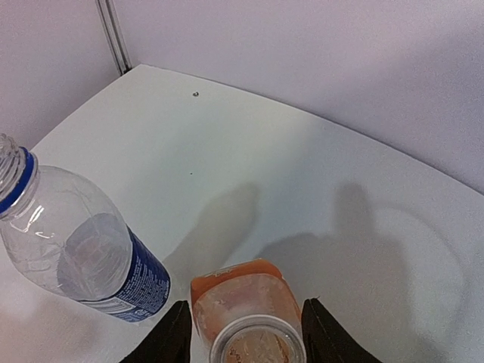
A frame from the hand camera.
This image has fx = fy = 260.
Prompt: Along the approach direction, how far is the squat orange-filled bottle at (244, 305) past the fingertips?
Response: 0.6 in

